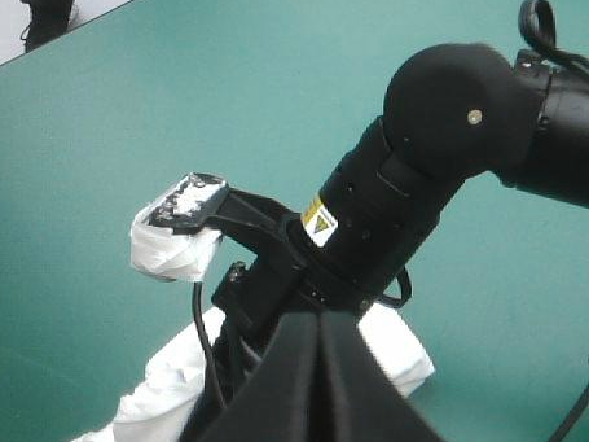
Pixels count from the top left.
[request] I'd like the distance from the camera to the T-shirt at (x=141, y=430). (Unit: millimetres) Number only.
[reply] 408
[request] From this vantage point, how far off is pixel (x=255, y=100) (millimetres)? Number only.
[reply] 596
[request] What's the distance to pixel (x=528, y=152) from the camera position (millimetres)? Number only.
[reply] 297
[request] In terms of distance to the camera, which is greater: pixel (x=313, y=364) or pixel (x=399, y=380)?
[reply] pixel (x=399, y=380)
